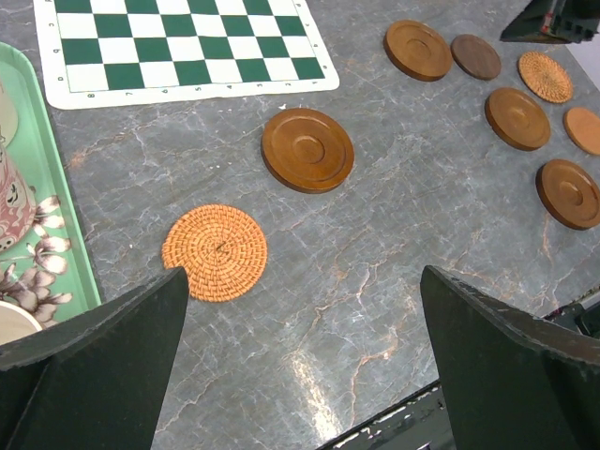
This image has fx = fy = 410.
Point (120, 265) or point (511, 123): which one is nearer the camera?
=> Should be point (120, 265).
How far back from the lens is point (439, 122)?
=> Approximately 557 millimetres.
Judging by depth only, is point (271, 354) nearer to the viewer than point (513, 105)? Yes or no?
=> Yes
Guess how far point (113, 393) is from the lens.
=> About 93 millimetres.
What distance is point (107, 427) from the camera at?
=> The depth is 90 millimetres.
